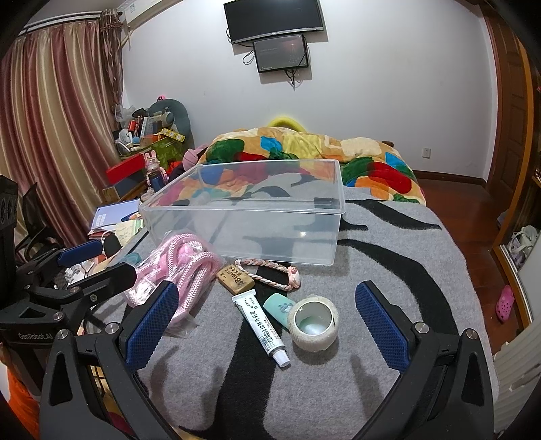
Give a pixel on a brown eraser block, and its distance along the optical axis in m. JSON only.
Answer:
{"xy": [234, 279], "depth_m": 0.214}

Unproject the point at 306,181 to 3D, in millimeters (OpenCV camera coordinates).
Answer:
(69, -72, 335)

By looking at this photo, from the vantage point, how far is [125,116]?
1.582 meters

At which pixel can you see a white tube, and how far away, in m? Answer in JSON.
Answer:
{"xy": [260, 325], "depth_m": 0.161}

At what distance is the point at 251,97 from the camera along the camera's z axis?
60.41 inches

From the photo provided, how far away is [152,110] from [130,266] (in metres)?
2.162

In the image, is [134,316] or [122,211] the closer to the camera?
[134,316]

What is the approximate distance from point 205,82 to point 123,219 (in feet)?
4.714

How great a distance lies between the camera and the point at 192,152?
1042mm

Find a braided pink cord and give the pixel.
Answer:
[270,272]

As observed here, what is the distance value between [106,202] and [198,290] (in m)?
1.366

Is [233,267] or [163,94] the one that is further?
[163,94]

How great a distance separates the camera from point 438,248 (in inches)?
7.94

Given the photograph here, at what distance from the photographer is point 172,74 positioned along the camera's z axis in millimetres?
1456

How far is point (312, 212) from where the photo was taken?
0.621 feet

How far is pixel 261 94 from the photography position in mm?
1503

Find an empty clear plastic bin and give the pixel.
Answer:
[256, 233]

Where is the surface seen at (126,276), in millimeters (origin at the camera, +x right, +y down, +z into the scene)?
(-96, 36, 120)

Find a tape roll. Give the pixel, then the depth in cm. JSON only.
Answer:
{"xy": [315, 321], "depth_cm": 14.7}

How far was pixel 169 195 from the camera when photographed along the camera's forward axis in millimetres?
304

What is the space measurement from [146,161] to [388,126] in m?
1.857

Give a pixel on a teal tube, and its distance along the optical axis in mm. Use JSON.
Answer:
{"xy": [278, 306], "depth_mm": 176}

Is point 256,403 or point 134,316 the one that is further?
point 256,403
